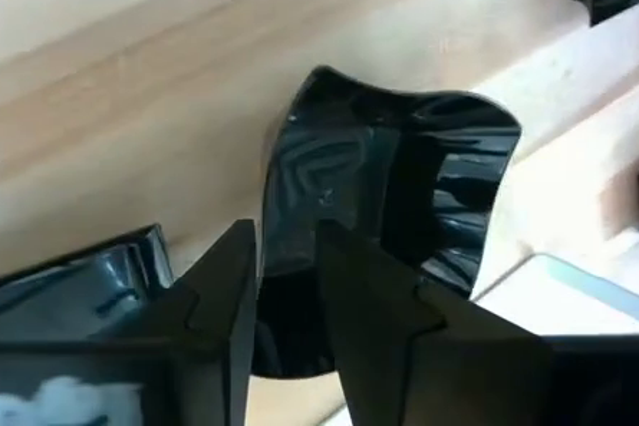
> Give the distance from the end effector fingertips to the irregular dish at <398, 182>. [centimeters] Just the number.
5.0
